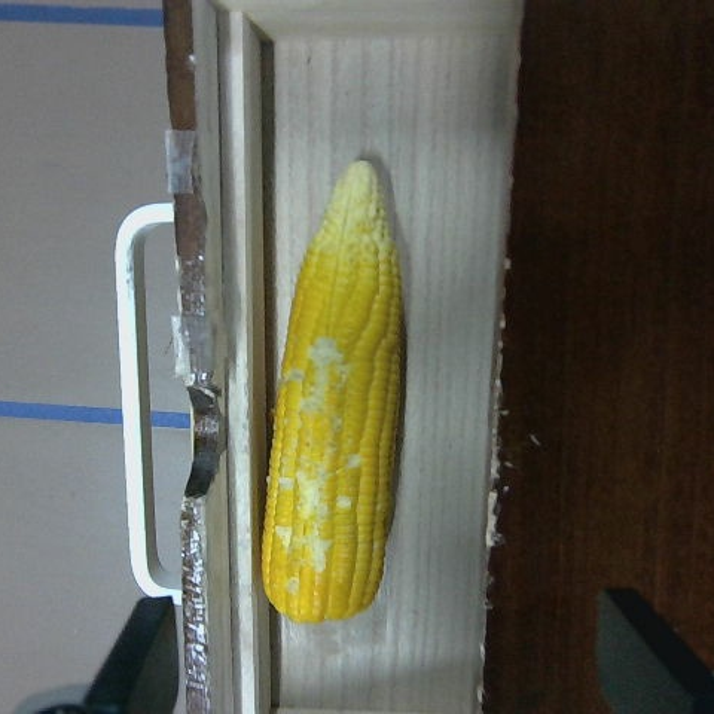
- wrist-cam end effector alignment to the white handle: left: 3.3 inches, then up: 4.0 inches
- lateral correction for the corn: left: 0.3 inches
- Image-frame vertical shift to point the gripper at the corn: up
- forward reach from the gripper tips to the corn: 4.5 inches
